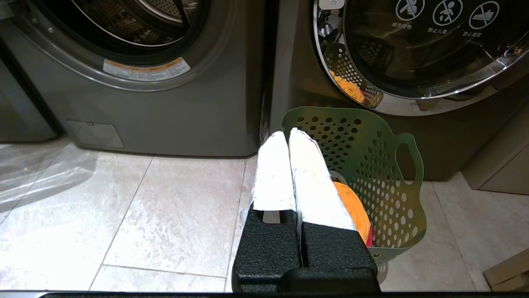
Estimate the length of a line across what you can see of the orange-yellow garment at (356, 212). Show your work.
Real size ≈ 14.6 cm
Edge pixels: (342, 184), (368, 234)
Size in pixels = √((368 - 342)² + (234 - 184)²) = 56 px
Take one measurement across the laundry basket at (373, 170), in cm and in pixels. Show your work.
Real size ≈ 37.6 cm
Edge pixels: (328, 107), (422, 238)
Size in pixels = √((422 - 328)² + (238 - 107)²) = 161 px
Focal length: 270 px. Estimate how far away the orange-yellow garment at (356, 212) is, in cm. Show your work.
Distance from the camera = focal length · real size / size in pixels = 270 · 14.6 / 56 = 70.4 cm
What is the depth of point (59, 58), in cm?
69.9
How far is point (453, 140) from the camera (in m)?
0.805
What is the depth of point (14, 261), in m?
0.692
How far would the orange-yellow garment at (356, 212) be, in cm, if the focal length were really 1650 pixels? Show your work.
Distance from the camera = focal length · real size / size in pixels = 1650 · 14.6 / 56 = 430.2 cm
